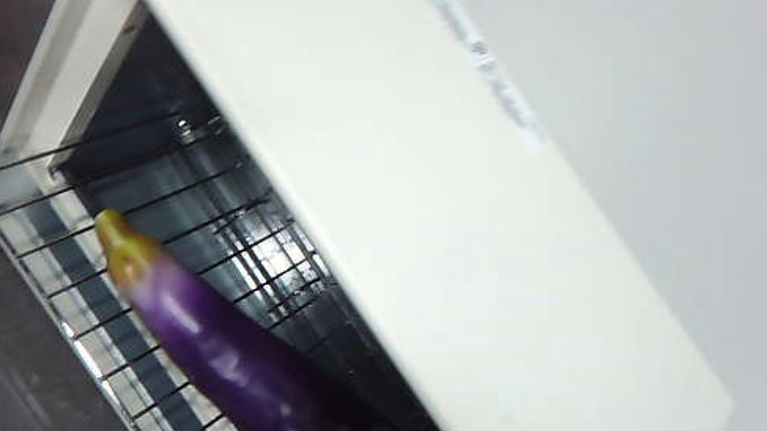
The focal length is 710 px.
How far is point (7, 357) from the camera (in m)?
0.382
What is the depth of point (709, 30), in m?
0.570
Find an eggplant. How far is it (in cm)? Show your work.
Location: (271, 392)
Opposite edges: (181, 367), (231, 304)
Size in the image = sqrt((231 - 181)^2 + (367 - 304)^2) = 80 px
True size: about 3.5 cm
Depth = focal length * true size / size in the image = 710 * 3.5 / 80 = 31.1 cm
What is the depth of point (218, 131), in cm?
47.3
